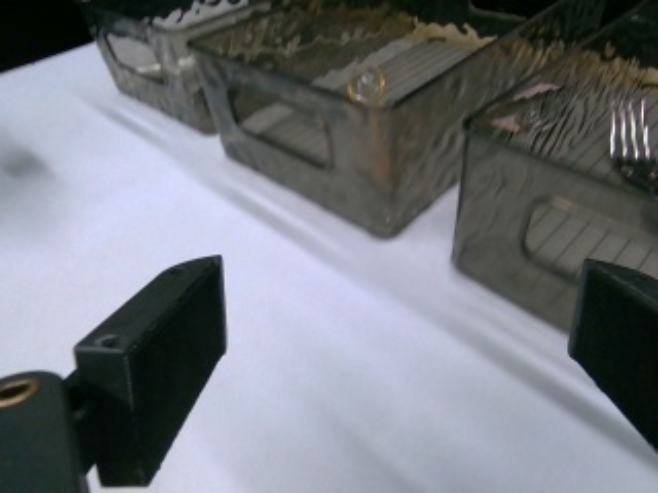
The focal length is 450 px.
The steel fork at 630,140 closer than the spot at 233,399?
no
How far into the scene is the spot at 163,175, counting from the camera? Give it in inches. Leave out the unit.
12.1
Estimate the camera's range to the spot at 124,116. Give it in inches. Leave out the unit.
14.9
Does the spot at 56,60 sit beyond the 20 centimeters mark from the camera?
yes
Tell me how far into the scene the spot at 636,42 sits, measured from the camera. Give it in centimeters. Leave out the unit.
28.8
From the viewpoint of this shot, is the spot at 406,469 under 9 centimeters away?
no
